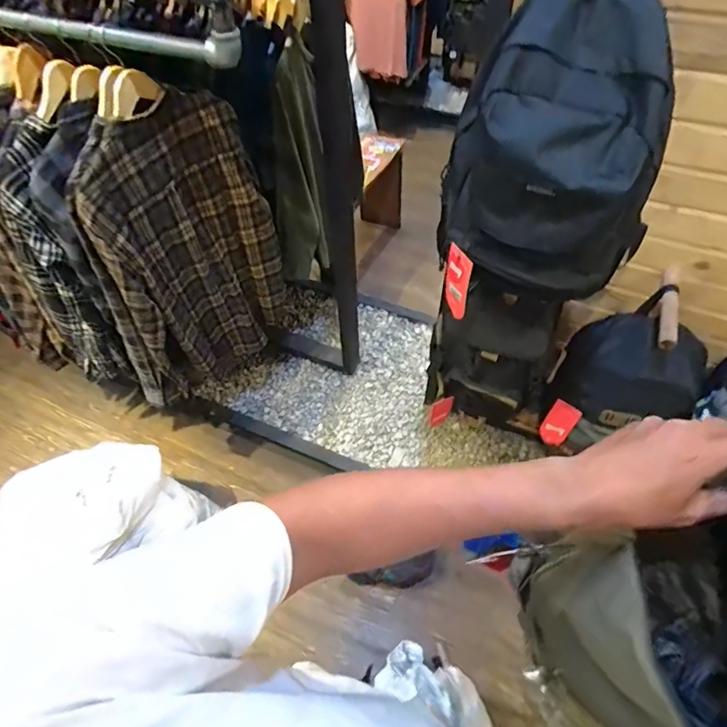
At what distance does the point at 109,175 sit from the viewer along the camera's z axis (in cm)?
91.6

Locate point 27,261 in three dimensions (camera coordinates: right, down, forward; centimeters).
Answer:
(-79.7, -24.1, 108.2)

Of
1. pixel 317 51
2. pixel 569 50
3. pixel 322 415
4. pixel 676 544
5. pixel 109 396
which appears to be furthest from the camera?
pixel 109 396

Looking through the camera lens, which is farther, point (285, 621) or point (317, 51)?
point (285, 621)

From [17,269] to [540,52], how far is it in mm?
1255

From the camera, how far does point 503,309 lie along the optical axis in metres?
0.969

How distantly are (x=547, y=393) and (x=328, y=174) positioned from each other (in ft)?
2.907

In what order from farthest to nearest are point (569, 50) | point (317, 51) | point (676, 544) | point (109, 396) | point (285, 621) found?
point (109, 396)
point (285, 621)
point (317, 51)
point (569, 50)
point (676, 544)

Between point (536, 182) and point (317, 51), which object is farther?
point (317, 51)

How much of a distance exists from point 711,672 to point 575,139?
1.949 ft

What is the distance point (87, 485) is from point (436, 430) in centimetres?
113.7

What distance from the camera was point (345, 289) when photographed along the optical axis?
5.451 feet

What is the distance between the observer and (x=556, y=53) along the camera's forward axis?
558 millimetres

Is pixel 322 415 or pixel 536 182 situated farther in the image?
pixel 322 415

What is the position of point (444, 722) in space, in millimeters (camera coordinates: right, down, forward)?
(177, 789, 1002)

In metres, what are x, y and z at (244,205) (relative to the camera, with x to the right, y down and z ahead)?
(-0.306, -0.408, 1.174)

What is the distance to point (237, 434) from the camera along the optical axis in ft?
5.829

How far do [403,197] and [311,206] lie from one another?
1082mm

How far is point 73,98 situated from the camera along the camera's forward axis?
93.5 centimetres

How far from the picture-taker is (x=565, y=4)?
0.550m

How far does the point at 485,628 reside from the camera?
4.298 feet

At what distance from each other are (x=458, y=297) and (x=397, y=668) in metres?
0.961

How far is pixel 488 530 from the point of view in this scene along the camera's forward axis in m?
0.367
